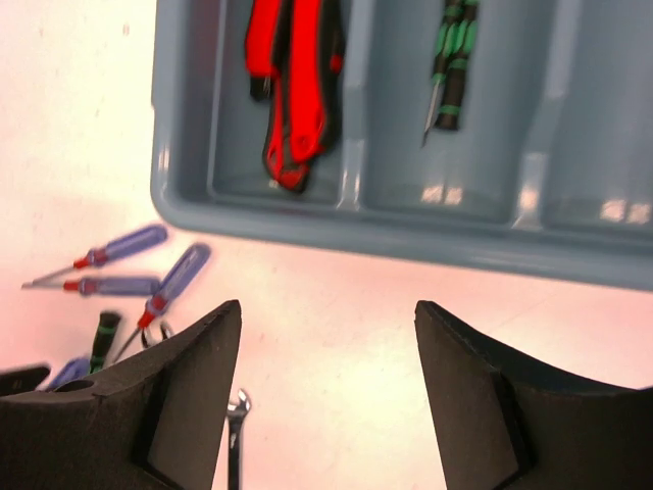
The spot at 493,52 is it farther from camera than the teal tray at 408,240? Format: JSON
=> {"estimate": true}
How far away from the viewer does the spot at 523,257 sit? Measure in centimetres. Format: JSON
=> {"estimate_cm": 22.8}
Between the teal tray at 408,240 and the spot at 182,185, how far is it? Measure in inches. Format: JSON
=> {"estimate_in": 6.4}
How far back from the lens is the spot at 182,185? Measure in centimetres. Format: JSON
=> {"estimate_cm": 28.3}
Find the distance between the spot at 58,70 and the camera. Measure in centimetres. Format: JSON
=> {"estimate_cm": 39.3}
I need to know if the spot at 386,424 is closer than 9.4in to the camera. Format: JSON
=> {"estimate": false}
